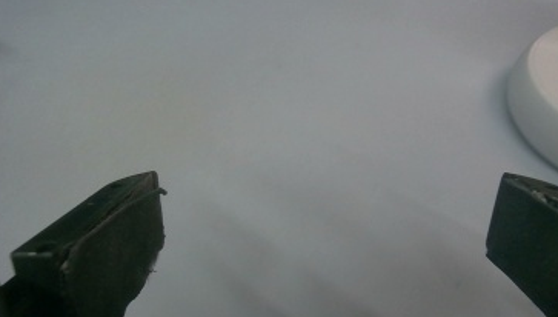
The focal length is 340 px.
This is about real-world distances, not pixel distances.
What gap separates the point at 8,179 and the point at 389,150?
8.80 inches

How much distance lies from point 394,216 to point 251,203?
71 mm

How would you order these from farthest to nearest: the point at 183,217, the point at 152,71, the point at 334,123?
the point at 152,71, the point at 334,123, the point at 183,217

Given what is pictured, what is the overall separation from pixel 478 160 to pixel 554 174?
0.035 metres

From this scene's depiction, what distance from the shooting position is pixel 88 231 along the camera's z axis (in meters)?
0.062

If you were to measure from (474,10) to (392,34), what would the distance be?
7.3 centimetres

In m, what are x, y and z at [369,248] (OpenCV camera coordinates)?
(0.041, 0.041, 0.150)

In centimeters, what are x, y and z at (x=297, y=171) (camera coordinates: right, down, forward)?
(1.0, 0.7, 18.2)

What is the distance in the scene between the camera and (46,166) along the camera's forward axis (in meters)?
0.205

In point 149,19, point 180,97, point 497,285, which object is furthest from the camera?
point 149,19

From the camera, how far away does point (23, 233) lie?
0.177 meters

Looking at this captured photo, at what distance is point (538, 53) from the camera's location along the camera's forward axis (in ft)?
0.578

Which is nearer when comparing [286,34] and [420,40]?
[420,40]

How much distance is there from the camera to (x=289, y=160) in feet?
0.614

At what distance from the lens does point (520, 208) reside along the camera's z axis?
0.075m

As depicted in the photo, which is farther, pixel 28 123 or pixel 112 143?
pixel 28 123

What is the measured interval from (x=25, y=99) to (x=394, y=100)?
10.31 inches

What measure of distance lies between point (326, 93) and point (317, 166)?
6.1cm

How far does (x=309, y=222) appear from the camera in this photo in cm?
16.2

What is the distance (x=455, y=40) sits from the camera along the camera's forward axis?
0.782 ft

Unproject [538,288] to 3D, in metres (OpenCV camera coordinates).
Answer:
(0.057, 0.029, 0.071)

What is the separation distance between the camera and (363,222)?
0.158 meters

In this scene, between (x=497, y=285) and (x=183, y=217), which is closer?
(x=497, y=285)
